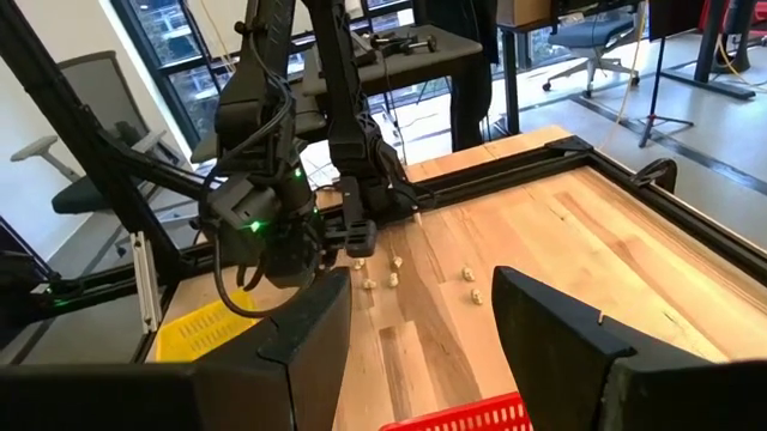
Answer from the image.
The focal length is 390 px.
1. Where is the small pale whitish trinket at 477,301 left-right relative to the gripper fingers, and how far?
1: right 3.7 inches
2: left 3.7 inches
1: right 3.7 inches
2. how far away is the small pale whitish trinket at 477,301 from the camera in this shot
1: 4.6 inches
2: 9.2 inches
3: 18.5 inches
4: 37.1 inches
3: 18.5 inches
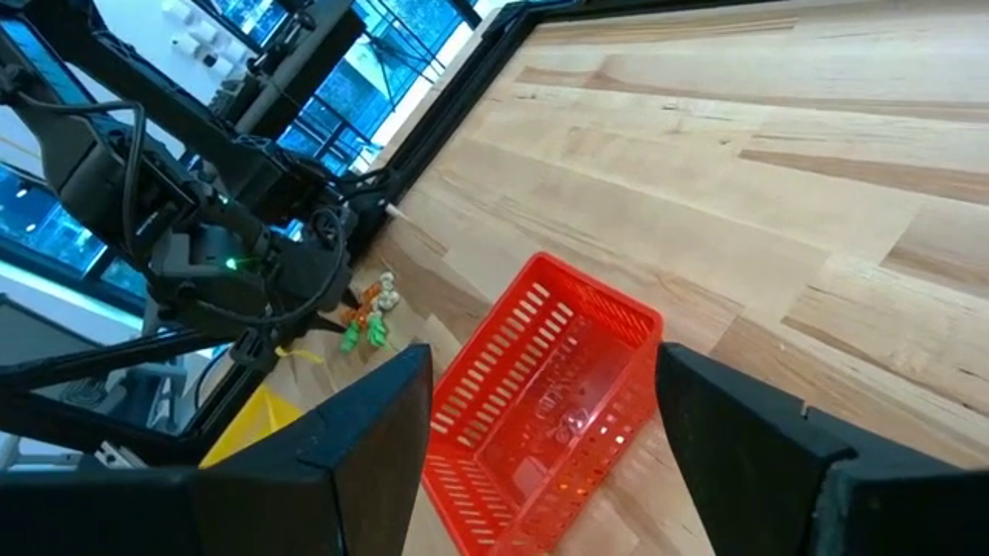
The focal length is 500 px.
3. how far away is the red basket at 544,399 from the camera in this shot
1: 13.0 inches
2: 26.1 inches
1: 13.0 inches
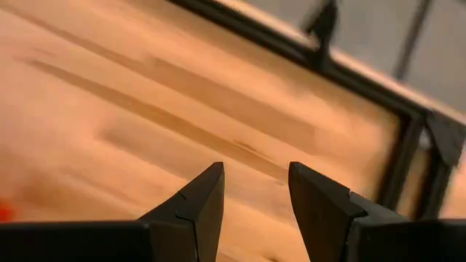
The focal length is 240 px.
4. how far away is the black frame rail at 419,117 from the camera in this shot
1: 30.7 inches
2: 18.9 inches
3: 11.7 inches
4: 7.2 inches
3: 11.7 inches
